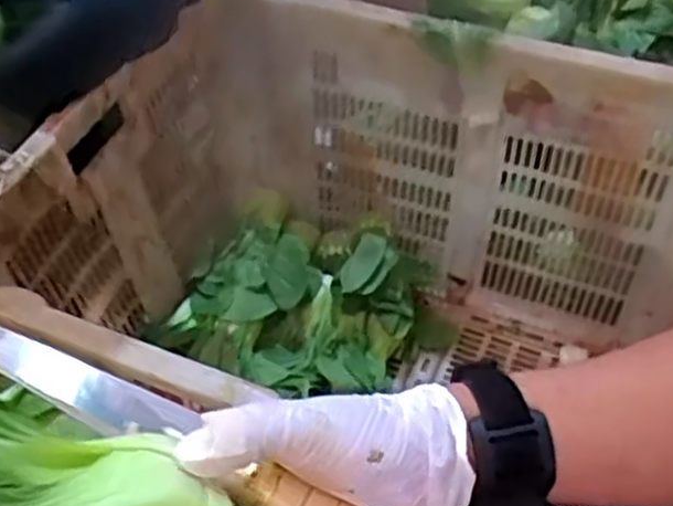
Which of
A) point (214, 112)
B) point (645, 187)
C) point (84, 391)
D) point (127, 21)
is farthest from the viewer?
point (214, 112)

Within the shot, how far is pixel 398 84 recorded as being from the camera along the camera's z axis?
2.923ft

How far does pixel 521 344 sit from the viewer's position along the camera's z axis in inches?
38.92

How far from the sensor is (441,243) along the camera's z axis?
1.03 meters

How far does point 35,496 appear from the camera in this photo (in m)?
0.27

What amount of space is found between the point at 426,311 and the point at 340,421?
704 mm

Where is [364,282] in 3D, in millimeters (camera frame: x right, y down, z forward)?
(32, 34, 924)

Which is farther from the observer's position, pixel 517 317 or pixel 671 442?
pixel 517 317

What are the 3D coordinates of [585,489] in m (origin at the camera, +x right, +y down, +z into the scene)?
(0.112, 0.106, 0.357)

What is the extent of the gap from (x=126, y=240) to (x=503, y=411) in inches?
24.08

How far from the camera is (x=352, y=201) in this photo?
1.05 meters

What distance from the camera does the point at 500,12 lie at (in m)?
1.09

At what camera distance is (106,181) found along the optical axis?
0.82m

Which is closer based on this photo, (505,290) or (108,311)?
(108,311)

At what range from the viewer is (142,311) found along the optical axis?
3.016 ft

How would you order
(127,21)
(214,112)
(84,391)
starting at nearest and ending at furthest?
(84,391) < (127,21) < (214,112)

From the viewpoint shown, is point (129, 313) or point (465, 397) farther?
point (129, 313)

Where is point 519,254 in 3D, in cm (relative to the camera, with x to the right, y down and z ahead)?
(22.1, 0.3, 98.6)

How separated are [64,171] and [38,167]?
37 millimetres

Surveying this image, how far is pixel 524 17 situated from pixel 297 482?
881 mm

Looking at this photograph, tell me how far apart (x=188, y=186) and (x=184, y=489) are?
748 mm

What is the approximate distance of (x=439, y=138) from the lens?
0.92m

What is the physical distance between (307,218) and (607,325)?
40.2 centimetres
